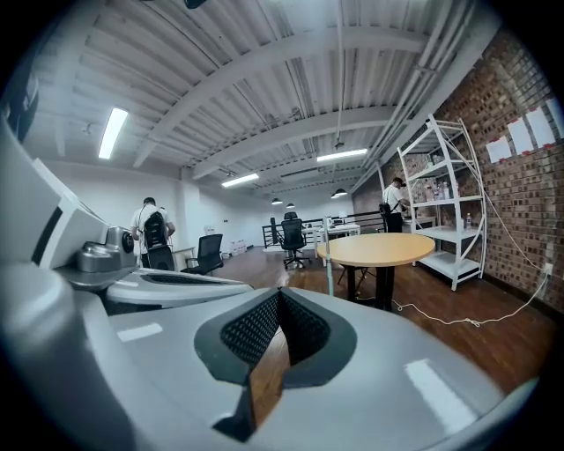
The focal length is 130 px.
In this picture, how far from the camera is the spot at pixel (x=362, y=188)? 4.92 m
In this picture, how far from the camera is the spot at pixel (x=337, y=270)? 2.26 m
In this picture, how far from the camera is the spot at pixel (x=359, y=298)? 1.35 m
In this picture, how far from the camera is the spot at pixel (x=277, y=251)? 4.72 m
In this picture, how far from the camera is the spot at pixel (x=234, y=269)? 3.22 m
